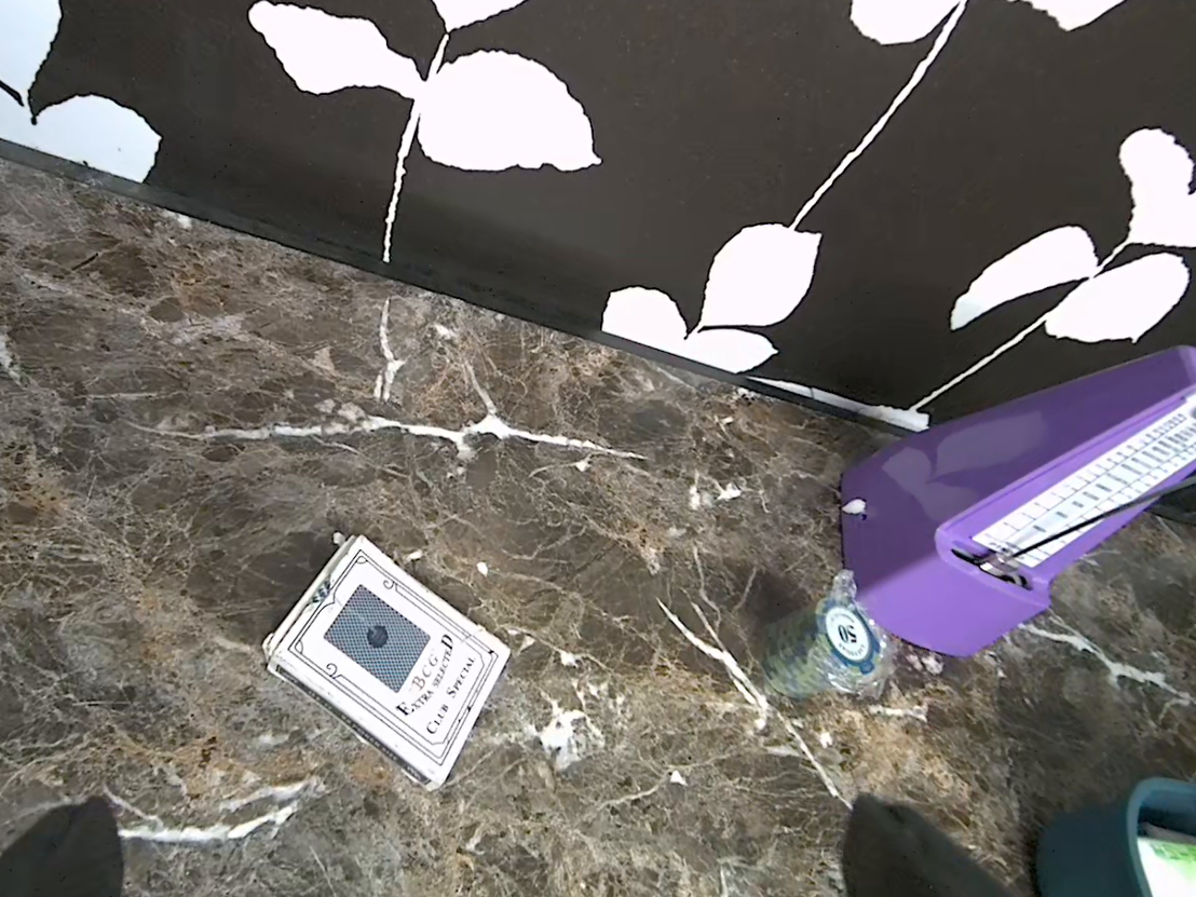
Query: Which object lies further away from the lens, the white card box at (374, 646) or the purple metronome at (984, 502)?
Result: The purple metronome, I'd say.
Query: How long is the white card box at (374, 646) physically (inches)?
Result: Probably 3.6 in.
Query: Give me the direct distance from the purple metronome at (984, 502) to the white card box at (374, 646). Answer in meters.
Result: It comes to 0.337 m.
